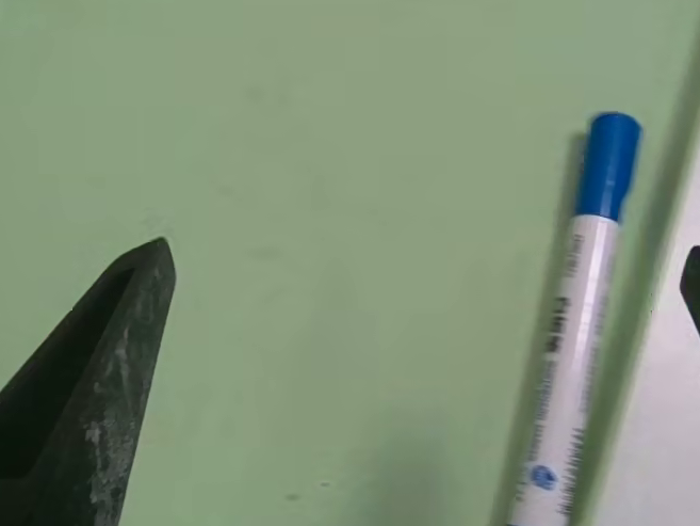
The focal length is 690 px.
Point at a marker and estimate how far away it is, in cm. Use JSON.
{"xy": [575, 333], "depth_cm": 21.5}
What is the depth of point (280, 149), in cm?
24.3
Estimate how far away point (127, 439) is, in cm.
9.8
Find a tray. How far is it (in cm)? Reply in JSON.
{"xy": [16, 114], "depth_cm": 24.8}
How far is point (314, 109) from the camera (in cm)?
24.7
